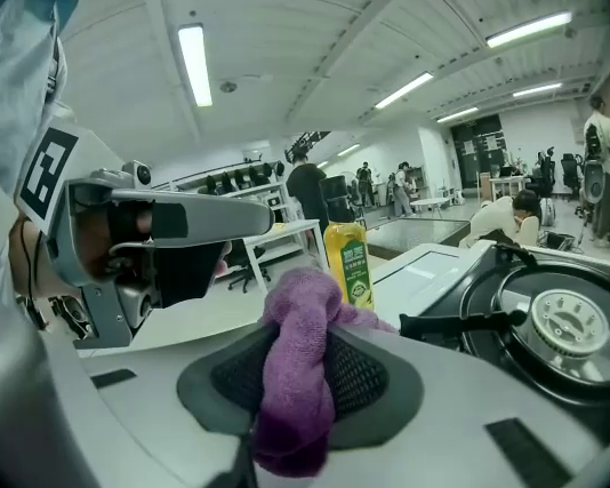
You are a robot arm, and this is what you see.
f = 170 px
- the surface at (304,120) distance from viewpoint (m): 3.53
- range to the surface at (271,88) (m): 2.17
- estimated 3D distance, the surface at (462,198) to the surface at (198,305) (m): 6.74
